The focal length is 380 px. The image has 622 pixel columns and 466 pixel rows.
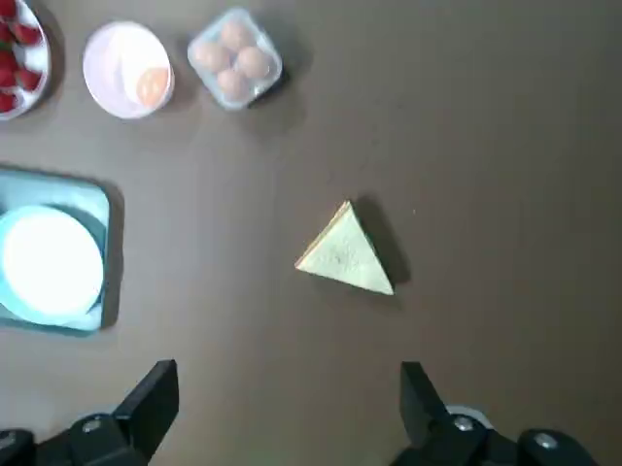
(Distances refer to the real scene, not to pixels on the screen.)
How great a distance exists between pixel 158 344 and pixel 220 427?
0.18m

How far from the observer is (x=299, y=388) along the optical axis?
61.6 centimetres

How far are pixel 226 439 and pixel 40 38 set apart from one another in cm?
67.8

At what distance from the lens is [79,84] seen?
547 mm

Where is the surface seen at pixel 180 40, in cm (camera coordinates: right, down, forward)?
(-18.8, -27.8, 53.3)

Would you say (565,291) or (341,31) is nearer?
(341,31)

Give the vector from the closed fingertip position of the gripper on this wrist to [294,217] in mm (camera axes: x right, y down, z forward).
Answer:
(-18, -80, 415)

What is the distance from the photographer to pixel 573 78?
1.724ft

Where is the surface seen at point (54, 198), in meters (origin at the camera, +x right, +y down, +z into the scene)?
(-0.392, -0.055, 0.569)

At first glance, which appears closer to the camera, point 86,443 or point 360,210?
point 86,443

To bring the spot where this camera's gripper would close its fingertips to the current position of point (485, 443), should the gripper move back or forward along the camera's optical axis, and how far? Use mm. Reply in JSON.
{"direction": "back", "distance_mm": 65}

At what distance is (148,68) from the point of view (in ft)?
1.72

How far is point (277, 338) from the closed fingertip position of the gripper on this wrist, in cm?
46.3

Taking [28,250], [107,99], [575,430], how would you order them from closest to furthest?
1. [107,99]
2. [28,250]
3. [575,430]

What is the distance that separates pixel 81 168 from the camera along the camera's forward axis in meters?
0.57

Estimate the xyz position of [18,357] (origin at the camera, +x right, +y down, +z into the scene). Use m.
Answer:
(-0.485, 0.204, 0.617)

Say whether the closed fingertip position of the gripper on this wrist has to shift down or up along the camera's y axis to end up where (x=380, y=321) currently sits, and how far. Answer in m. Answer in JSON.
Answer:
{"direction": "down", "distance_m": 0.083}

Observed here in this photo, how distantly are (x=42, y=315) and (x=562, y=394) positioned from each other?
0.84m

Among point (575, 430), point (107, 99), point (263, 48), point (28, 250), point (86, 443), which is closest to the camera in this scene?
point (86, 443)

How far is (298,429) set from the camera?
0.63 meters

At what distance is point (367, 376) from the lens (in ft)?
2.00

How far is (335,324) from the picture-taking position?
23.48 inches

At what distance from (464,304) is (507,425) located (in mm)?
226

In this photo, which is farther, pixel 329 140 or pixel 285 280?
pixel 285 280

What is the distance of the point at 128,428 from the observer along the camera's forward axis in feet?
0.35

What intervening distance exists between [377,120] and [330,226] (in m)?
0.17

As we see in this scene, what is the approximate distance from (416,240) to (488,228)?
0.11 m
